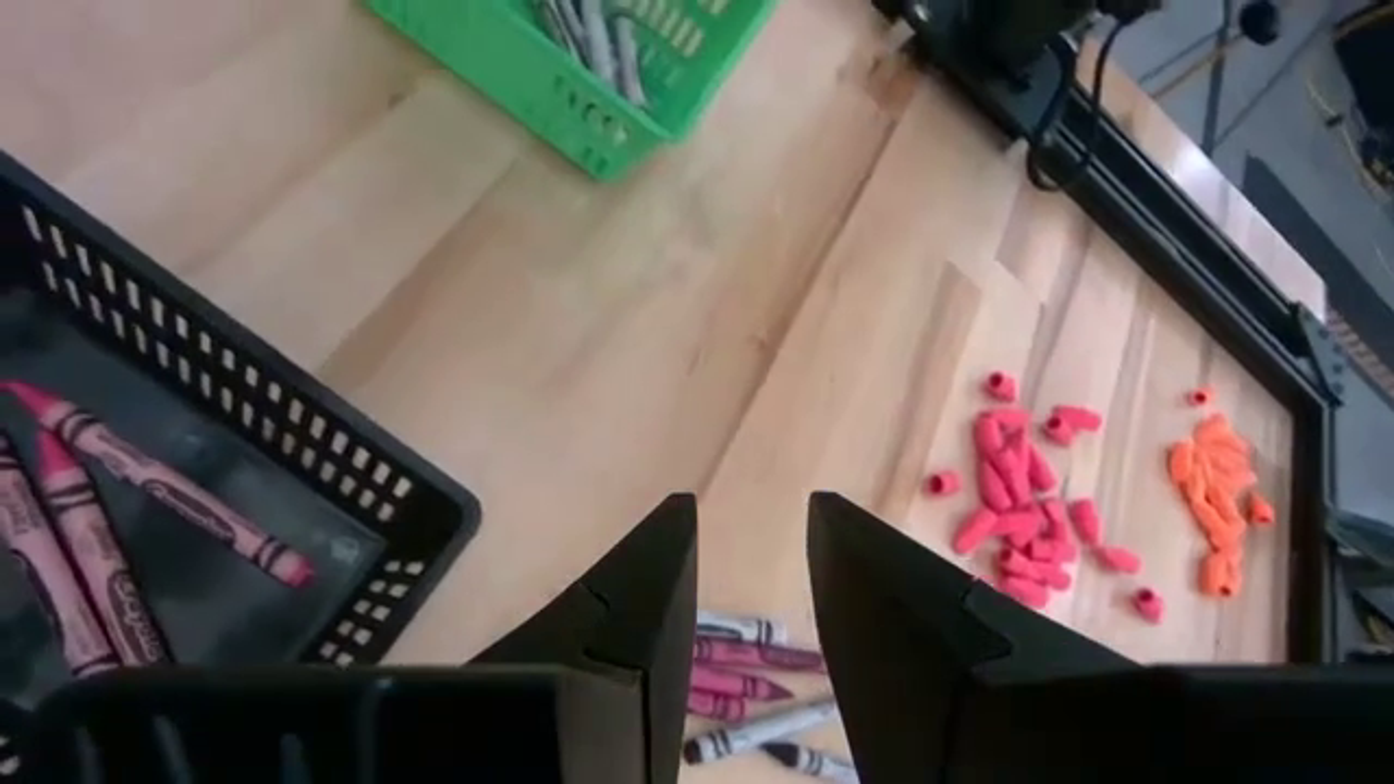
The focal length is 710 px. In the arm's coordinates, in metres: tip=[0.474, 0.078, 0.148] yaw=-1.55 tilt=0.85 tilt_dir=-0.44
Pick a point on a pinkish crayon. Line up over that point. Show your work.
Pinkish crayon: pixel (66, 421)
Going straight down, the gripper lands at: (514, 599)
Gap right in the picture ≈ -0.128 m
Gap up in the picture ≈ 0.039 m
Picture right, in the arm's axes = (cos(yaw), sin(yaw)) = (cos(-1.55), sin(-1.55)) = (0.021, -1.000)
Picture up, in the arm's axes = (-sin(yaw), cos(yaw)) = (1.000, 0.021)
Move = gap right × picture right + gap up × picture up = -0.128 × (0.021, -1.000) + 0.039 × (1.000, 0.021) = (0.036, 0.129) m
Goal = tip + move = (0.474, 0.078) + (0.036, 0.129) = (0.510, 0.207) m
Length of the move = √(0.036² + 0.129²) = 0.134 m
Lined up before moving (within 0.02 m)? 0.134 ≥ 0.02, so no
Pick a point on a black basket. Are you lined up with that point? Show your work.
Black basket: pixel (114, 336)
Going straight down, the gripper lands at: (514, 599)
Gap right in the picture ≈ -0.124 m
Gap up in the picture ≈ 0.066 m
Picture right, in the arm's axes = (cos(yaw), sin(yaw)) = (cos(-1.55), sin(-1.55)) = (0.021, -1.000)
Picture up, in the arm's axes = (-sin(yaw), cos(yaw)) = (1.000, 0.021)
Move = gap right × picture right + gap up × picture up = -0.124 × (0.021, -1.000) + 0.066 × (1.000, 0.021) = (0.063, 0.125) m
Goal = tip + move = (0.474, 0.078) + (0.063, 0.125) = (0.537, 0.203) m
Length of the move = √(0.063² + 0.125²) = 0.140 m
Lined up (within 0.02 m)? 0.140 ≥ 0.02, so no
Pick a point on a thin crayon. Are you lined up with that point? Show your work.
Thin crayon: pixel (728, 741)
Going straight down, the gripper lands at: (514, 599)
Gap right in the picture ≈ 0.080 m
Gap up in the picture ≈ -0.046 m
Picture right, in the arm's axes = (cos(yaw), sin(yaw)) = (cos(-1.55), sin(-1.55)) = (0.021, -1.000)
Picture up, in the arm's axes = (-sin(yaw), cos(yaw)) = (1.000, 0.021)
Move = gap right × picture right + gap up × picture up = 0.080 × (0.021, -1.000) + (-0.046) × (1.000, 0.021) = (-0.044, -0.081) m
Goal = tip + move = (0.474, 0.078) + (-0.044, -0.081) = (0.430, -0.003) m
Length of the move = √((-0.044)² + (-0.081)²) = 0.092 m
Lined up (within 0.02 m)? 0.092 ≥ 0.02, so no
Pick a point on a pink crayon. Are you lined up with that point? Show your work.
Pink crayon: pixel (40, 567)
Going straight down, the gripper lands at: (514, 599)
Gap right in the picture ≈ -0.124 m
Gap up in the picture ≈ 0.001 m
Picture right, in the arm's axes = (cos(yaw), sin(yaw)) = (cos(-1.55), sin(-1.55)) = (0.021, -1.000)
Picture up, in the arm's axes = (-sin(yaw), cos(yaw)) = (1.000, 0.021)
Move = gap right × picture right + gap up × picture up = -0.124 × (0.021, -1.000) + 0.001 × (1.000, 0.021) = (-0.002, 0.124) m
Goal = tip + move = (0.474, 0.078) + (-0.002, 0.124) = (0.472, 0.202) m
Length of the move = √((-0.002)² + 0.124²) = 0.124 m
Lined up (within 0.02 m)? 0.124 ≥ 0.02, so no
